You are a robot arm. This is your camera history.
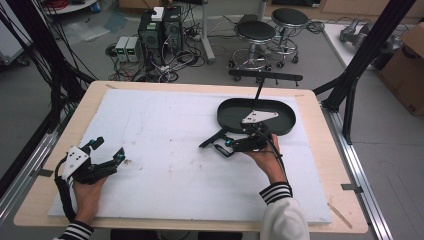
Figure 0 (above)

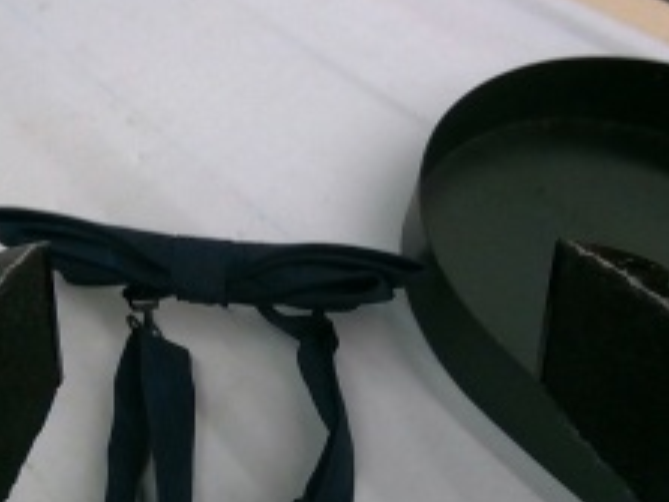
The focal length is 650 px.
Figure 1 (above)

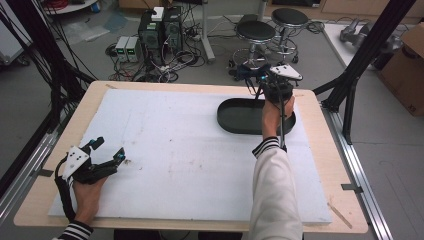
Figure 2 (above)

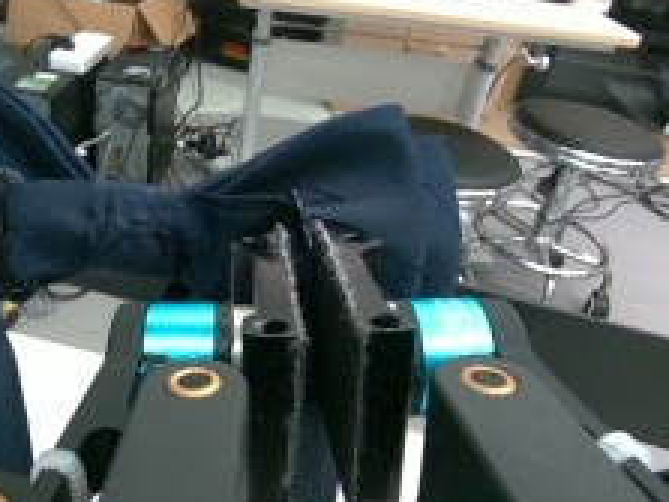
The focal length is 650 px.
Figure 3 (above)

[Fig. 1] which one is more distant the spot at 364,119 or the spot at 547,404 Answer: the spot at 364,119
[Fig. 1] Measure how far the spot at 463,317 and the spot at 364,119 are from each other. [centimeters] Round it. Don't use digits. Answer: eleven centimetres
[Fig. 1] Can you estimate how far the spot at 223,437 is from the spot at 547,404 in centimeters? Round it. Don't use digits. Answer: eight centimetres
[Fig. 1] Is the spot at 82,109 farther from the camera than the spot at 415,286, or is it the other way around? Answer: the spot at 82,109
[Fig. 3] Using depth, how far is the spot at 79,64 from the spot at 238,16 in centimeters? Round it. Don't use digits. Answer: one hundred thirty-one centimetres
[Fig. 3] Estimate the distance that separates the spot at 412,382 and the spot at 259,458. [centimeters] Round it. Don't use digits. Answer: two centimetres
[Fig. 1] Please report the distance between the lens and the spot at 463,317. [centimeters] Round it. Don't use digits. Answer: eighteen centimetres
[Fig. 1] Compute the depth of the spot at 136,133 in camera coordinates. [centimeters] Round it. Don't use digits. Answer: twenty-five centimetres
